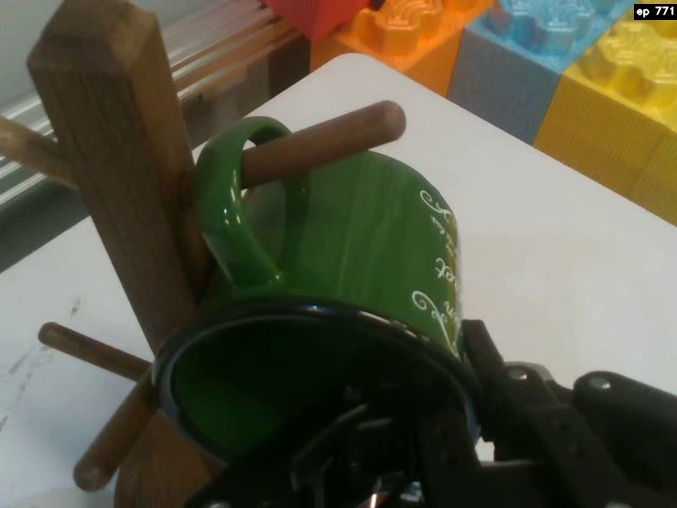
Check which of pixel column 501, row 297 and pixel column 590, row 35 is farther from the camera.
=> pixel column 590, row 35
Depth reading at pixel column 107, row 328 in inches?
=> 18.7
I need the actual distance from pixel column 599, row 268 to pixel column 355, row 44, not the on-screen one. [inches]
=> 22.0
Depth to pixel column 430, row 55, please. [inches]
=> 40.3
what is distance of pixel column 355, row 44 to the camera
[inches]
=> 38.6
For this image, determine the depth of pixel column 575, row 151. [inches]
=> 42.6
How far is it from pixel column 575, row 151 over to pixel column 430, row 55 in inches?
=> 11.6
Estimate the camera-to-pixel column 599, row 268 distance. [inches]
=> 22.9
